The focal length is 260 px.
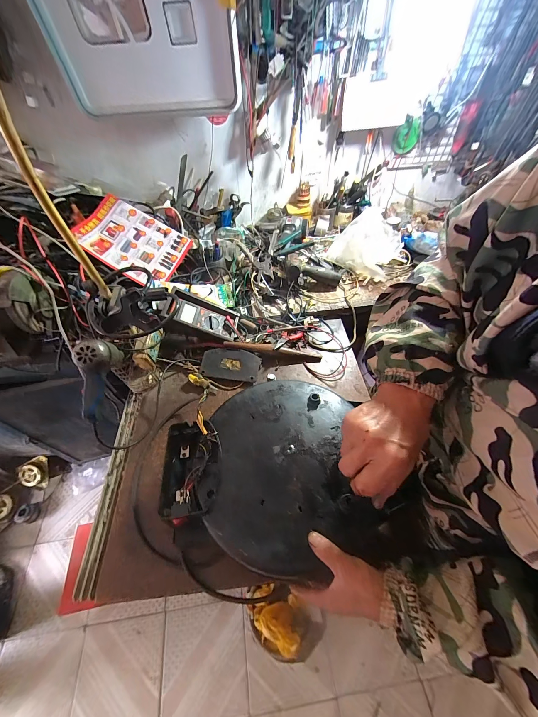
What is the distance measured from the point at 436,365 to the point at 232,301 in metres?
0.64

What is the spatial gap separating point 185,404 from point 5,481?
1.23 metres

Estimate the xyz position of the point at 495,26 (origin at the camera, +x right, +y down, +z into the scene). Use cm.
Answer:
(63.6, -93.4, 72.7)

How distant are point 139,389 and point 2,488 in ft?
3.68

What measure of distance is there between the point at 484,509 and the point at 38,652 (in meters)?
1.46

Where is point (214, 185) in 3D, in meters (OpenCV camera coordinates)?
(-0.210, -0.665, 0.994)

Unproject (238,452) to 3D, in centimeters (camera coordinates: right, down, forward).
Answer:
(-5.4, 16.7, 45.7)

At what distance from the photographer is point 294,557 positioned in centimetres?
35.7

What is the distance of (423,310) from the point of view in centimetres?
33.6

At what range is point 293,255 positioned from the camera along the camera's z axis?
2.784ft

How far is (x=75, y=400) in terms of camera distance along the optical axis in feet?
2.76

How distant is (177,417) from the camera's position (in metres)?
0.63

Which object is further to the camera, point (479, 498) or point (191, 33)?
point (191, 33)

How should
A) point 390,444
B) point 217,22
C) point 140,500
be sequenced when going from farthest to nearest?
point 217,22 → point 140,500 → point 390,444

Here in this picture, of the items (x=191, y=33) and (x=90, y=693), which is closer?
(x=191, y=33)

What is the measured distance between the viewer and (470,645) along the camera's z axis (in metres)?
0.26

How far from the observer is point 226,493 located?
414mm

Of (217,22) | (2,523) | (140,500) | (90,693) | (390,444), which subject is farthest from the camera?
(2,523)

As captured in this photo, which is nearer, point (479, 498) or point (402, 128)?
point (479, 498)

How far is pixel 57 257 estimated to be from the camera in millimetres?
707

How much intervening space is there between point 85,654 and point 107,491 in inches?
33.32

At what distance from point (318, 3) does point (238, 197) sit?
1.713 feet

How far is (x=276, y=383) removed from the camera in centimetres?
57.2
